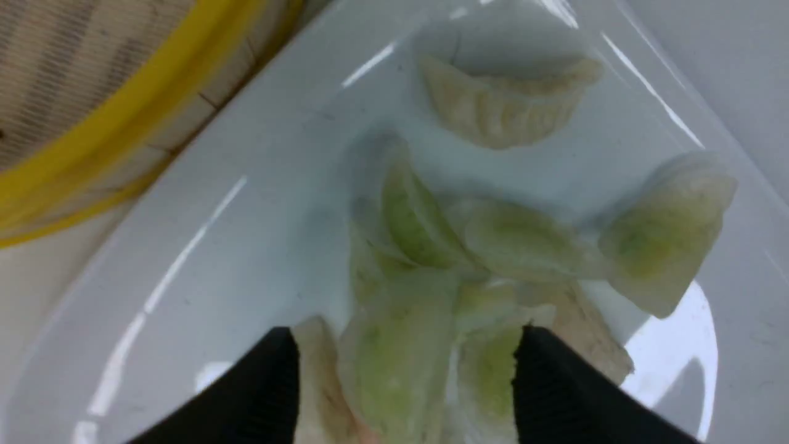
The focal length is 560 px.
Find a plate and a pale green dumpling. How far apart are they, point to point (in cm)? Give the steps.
Plate: pixel (220, 263), depth ~ 17.0 cm
Pale green dumpling: pixel (530, 248), depth ~ 17.6 cm
Gap across the image ~ 9.6 cm
Depth gap = 17.6 - 17.0 = 0.6 cm
Distance = sqrt(gap across the image**2 + depth gap**2) = sqrt(9.6**2 + 0.6**2) = 9.6 cm
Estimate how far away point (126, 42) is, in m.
0.16
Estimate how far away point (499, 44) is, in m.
0.17
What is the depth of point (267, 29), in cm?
15.5
